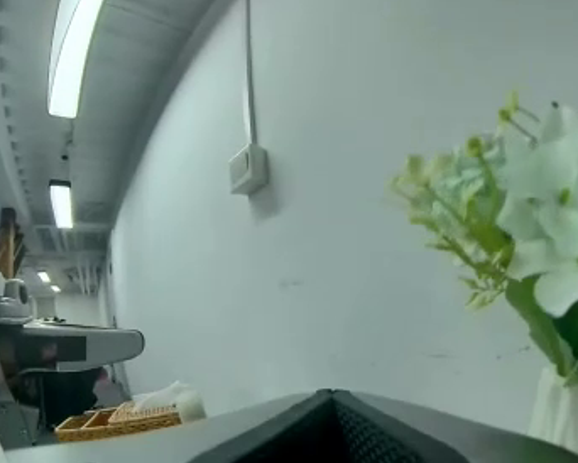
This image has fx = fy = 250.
* **pixel (281, 257) distance from lens:** 52.0cm
* **depth order pixel (114, 242) vs pixel (337, 323) - farther:** pixel (114, 242)
* **pixel (467, 58) to pixel (343, 176) dist:** 25.5cm
* **distance from camera to pixel (200, 78):** 101.4cm
